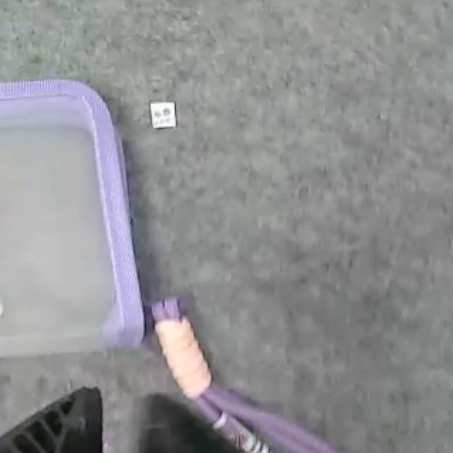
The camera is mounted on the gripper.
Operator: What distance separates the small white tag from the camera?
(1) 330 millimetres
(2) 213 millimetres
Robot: (1)
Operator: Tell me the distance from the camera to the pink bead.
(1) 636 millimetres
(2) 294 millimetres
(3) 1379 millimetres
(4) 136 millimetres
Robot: (2)
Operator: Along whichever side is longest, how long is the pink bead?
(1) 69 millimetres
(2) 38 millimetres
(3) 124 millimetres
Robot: (2)
